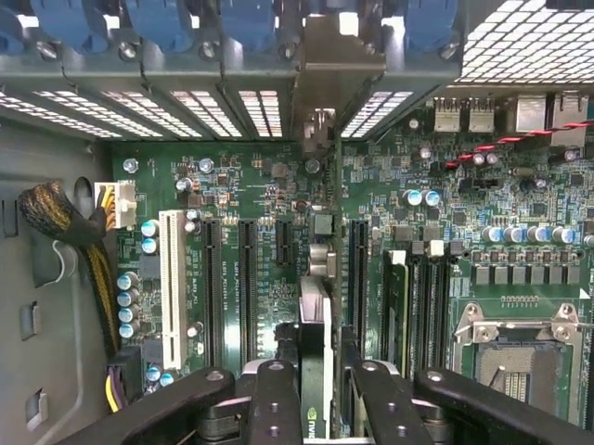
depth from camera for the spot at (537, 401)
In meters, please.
0.212 meters
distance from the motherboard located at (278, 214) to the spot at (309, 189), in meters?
0.022 meters
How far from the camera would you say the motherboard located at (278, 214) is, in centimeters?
20.4 centimeters
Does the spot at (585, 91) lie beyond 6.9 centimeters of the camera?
yes
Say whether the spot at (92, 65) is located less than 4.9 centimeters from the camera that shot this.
no
